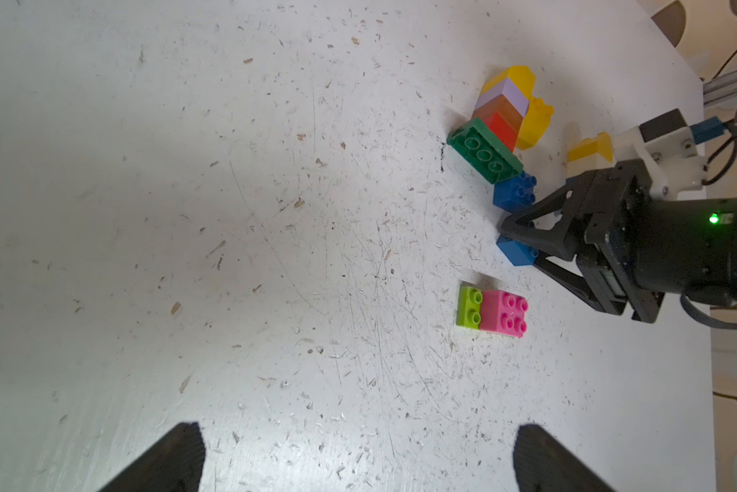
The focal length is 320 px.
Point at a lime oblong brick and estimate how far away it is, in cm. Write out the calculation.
Pixel: (468, 307)
Opposite edges: (467, 327), (472, 287)
Span in pixels = √((472 - 467)² + (327 - 287)²) = 40 px
Real span ≈ 3.2 cm
Depth = focal length · real span / span in pixels = 320 · 3.2 / 40 = 25.6 cm
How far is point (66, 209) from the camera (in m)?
0.160
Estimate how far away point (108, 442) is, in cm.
16.0
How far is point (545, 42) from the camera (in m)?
0.372
